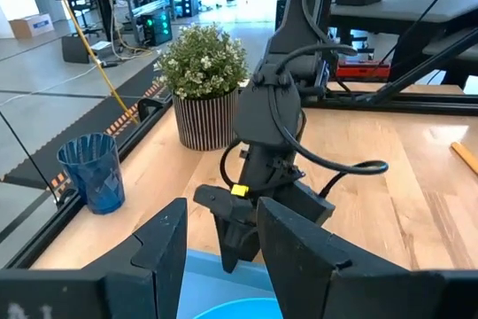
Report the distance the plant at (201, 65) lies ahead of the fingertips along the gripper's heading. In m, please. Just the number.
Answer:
0.440
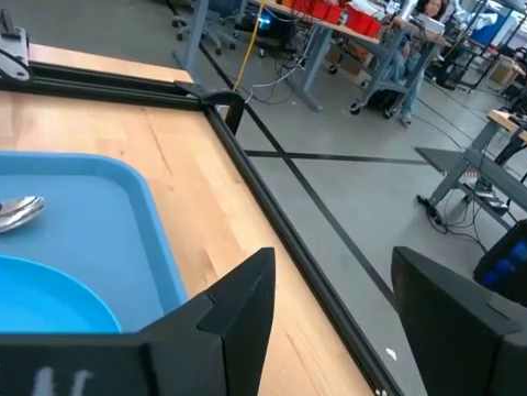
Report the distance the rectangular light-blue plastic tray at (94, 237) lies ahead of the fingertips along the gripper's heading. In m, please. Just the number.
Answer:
0.251
